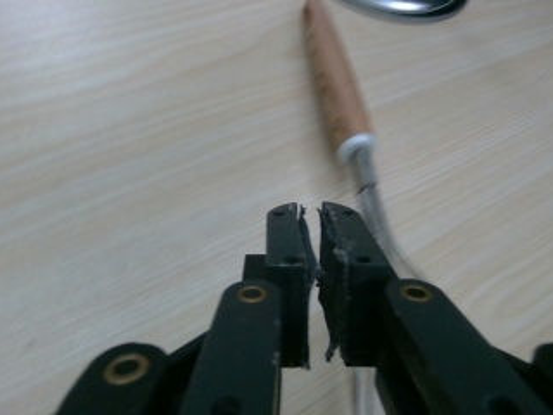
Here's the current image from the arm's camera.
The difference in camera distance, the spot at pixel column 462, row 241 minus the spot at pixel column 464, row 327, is 13 centimetres.
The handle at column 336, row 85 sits 20 centimetres from the camera.
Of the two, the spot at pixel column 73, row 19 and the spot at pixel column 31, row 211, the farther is the spot at pixel column 73, row 19.
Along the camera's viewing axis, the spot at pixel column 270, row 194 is 18 centimetres out.
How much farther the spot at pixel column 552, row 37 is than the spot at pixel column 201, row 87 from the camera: 9 centimetres.
